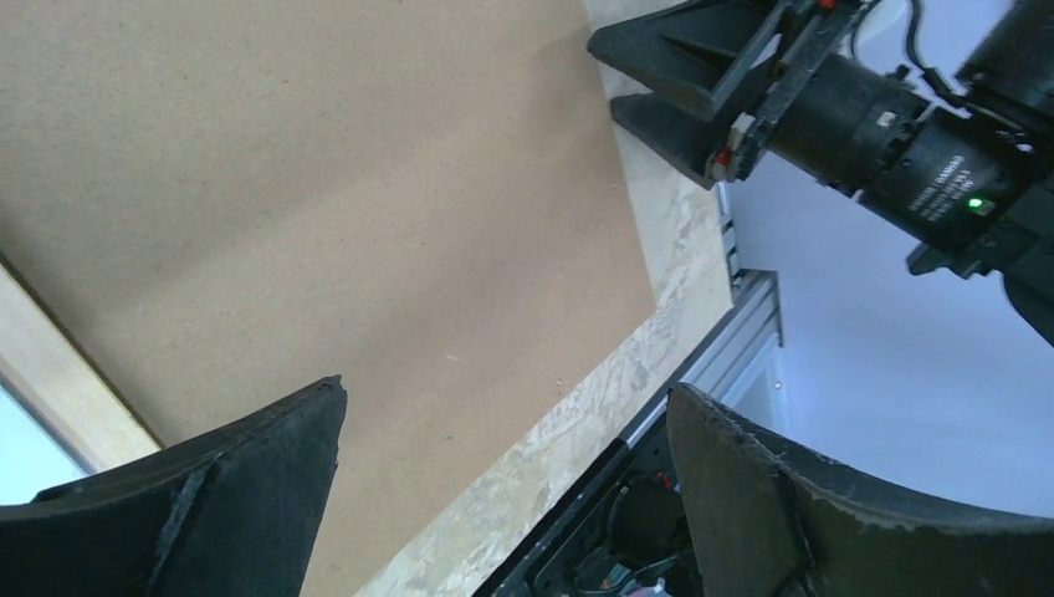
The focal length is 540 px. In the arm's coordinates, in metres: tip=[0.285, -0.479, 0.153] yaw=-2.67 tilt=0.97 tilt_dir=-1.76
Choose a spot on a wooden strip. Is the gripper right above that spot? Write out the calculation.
Wooden strip: at (60, 388)
Going straight down, the gripper lands at: (321, 325)
Offset right in the picture ≈ -0.093 m
Offset up in the picture ≈ -0.012 m
Picture right, in the arm's axes = (cos(yaw), sin(yaw)) = (cos(-2.67), sin(-2.67)) = (-0.891, -0.454)
Picture up, in the arm's axes = (-sin(yaw), cos(yaw)) = (0.454, -0.891)
Move = offset right * picture right + offset up * picture up = -0.093 * (-0.891, -0.454) + (-0.012) * (0.454, -0.891) = (0.077, 0.053) m
Goal = tip + move = (0.285, -0.479) + (0.077, 0.053) = (0.362, -0.426) m
Length of the move = sqrt(0.077^2 + 0.053^2) = 0.093 m
Lined up (within 0.02 m)? 0.093 >= 0.02, so no
